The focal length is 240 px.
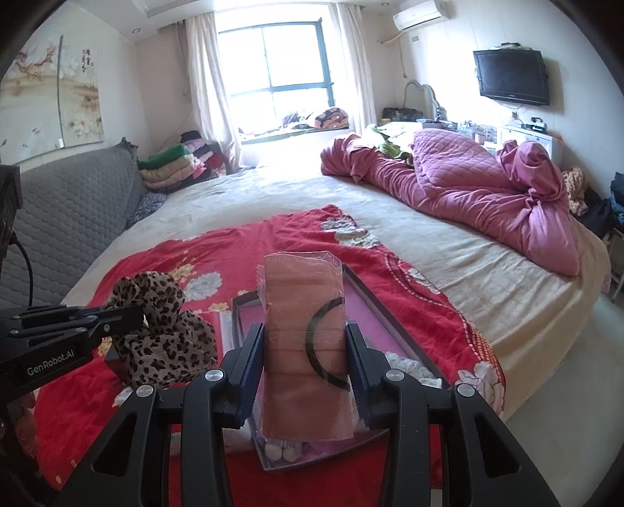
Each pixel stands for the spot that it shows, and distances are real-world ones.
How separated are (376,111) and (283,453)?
355.0cm

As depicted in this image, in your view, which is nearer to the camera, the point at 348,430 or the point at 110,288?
the point at 348,430

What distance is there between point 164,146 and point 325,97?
2.512 m

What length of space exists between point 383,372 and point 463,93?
2927 millimetres

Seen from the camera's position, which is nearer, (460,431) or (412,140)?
(460,431)

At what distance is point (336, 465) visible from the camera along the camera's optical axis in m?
0.196

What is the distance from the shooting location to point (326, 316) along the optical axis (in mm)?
109

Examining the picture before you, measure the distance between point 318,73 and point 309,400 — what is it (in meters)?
4.159

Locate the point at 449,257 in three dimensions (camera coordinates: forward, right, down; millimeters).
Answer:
(477, 322, -21)

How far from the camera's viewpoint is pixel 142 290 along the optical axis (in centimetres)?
15.5

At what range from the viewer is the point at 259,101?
2.917 metres

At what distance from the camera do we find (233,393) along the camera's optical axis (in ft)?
0.228

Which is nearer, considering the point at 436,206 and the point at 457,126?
the point at 436,206

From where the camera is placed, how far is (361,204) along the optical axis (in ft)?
2.701

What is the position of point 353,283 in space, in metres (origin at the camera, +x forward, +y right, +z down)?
(0.442, 0.085, 0.031)

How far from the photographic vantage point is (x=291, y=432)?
0.088 meters

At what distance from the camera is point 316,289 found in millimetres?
115

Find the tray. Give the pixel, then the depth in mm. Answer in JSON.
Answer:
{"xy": [371, 298], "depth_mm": 392}
